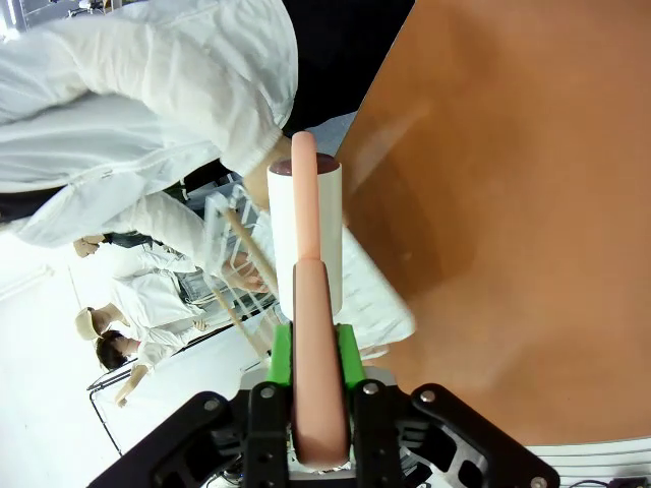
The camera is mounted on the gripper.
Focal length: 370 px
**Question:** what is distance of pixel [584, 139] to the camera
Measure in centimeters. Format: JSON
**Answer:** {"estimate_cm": 27.4}

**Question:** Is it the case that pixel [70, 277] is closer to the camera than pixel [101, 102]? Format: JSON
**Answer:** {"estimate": false}

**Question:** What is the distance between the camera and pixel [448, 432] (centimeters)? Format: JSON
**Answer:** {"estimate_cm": 9.0}

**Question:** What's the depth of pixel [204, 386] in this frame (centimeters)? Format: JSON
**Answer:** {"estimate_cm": 311.7}

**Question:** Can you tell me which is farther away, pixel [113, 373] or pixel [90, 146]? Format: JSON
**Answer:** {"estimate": "pixel [113, 373]"}

